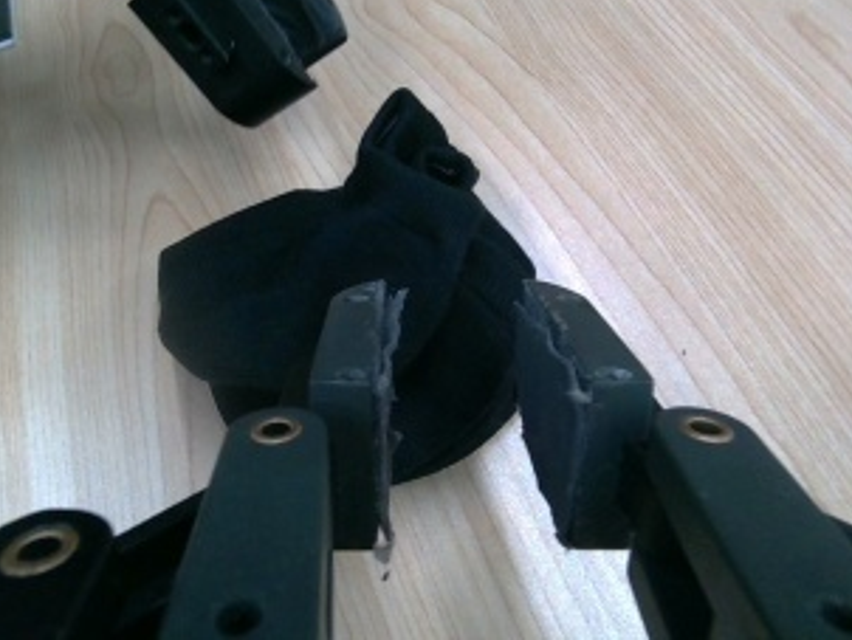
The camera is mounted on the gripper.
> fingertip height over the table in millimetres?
46
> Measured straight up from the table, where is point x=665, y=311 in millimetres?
0
